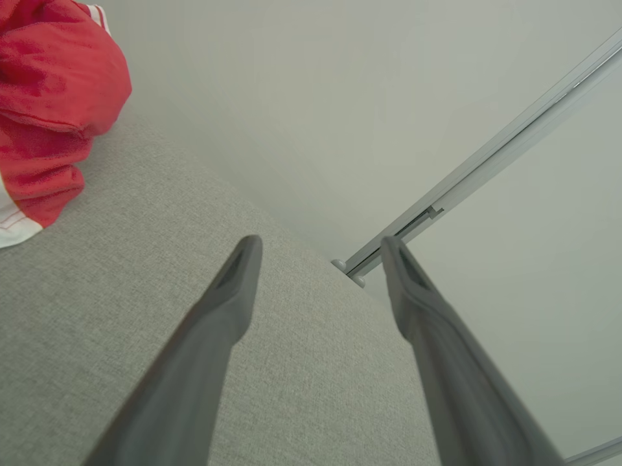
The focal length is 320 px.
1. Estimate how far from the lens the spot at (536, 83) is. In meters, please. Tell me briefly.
The range from the camera to the spot at (536, 83) is 0.560 meters.
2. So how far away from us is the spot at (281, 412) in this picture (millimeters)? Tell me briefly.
The camera is separated from the spot at (281, 412) by 243 millimeters.
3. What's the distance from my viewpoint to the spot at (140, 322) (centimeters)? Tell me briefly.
From where the picture was taken, the spot at (140, 322) is about 21.9 centimeters away.
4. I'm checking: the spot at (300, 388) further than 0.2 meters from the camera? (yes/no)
yes
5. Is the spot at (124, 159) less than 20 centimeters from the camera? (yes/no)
no
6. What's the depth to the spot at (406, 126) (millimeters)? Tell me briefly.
The depth of the spot at (406, 126) is 631 millimeters.
